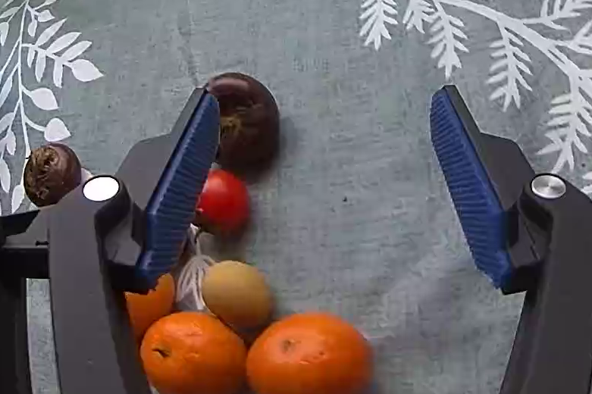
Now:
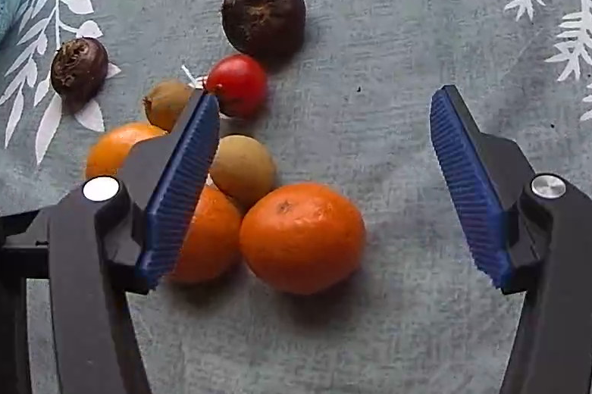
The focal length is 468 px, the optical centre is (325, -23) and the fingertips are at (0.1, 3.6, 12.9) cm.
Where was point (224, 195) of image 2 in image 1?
[224, 326]
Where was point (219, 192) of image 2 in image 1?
[219, 322]
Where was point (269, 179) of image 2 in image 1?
[266, 306]
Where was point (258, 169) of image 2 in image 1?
[253, 297]
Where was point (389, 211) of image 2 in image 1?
[391, 325]
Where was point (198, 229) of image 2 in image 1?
[203, 366]
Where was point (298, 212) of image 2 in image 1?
[303, 351]
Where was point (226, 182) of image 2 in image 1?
[223, 314]
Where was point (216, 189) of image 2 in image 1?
[215, 318]
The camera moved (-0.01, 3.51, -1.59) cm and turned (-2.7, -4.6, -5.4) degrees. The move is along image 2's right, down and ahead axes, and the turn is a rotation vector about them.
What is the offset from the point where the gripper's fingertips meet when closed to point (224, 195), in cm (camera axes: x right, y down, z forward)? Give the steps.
In image 1: (224, 326)
Lens distortion: too large to triangulate
Depth ≈ 15.7 cm
Right of the camera ≈ -3.7 cm
Down from the camera ≈ 8.1 cm
Offset = (right, down, depth) − fingertips = (-3.7, 8.1, 15.7) − (0.1, 3.6, 12.9) = (-3.8, 4.5, 2.8) cm
Between the fingers? no
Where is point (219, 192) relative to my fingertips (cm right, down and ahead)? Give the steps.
In image 1: (219, 322)
Lens distortion: too large to triangulate
Depth ≈ 15.8 cm
Right of the camera ≈ -4.0 cm
Down from the camera ≈ 8.0 cm
Offset = (right, down, depth) − fingertips = (-4.0, 8.0, 15.8) − (0.1, 3.6, 12.9) = (-4.1, 4.4, 2.9) cm
Between the fingers? no
